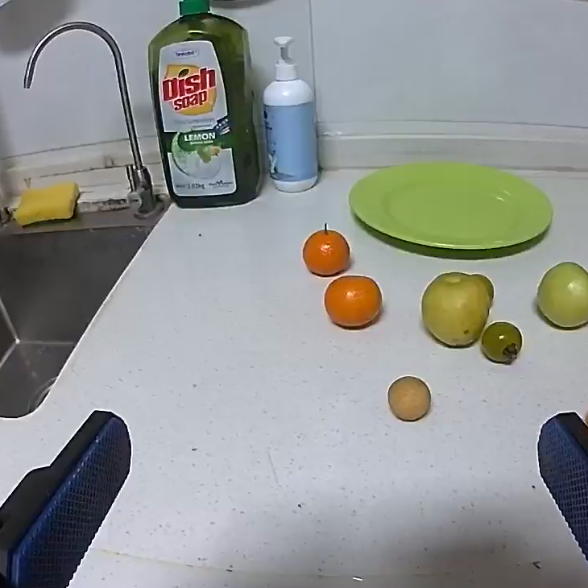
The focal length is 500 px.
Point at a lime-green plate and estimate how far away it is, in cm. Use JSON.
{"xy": [431, 205], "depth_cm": 54.2}
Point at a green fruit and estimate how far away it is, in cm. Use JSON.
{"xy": [565, 292], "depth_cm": 33.7}
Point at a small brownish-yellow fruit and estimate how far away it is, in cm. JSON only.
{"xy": [409, 395], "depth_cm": 28.6}
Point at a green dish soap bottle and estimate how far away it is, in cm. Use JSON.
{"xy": [199, 60], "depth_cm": 47.7}
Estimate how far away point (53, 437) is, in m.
0.280
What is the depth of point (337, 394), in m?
0.316
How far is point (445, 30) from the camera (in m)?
0.569
